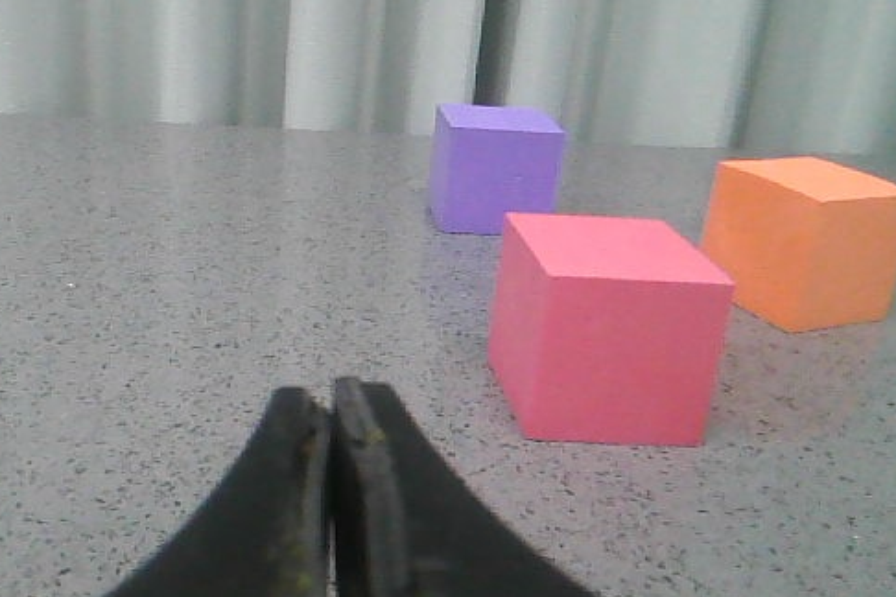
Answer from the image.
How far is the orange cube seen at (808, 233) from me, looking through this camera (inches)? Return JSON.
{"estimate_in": 15.3}
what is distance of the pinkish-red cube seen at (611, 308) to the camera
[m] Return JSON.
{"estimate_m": 0.288}
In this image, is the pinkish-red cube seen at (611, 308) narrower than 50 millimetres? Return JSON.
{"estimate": false}
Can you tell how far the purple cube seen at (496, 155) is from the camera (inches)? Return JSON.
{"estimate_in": 19.0}
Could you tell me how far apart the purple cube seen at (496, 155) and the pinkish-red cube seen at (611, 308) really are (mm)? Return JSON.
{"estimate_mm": 204}
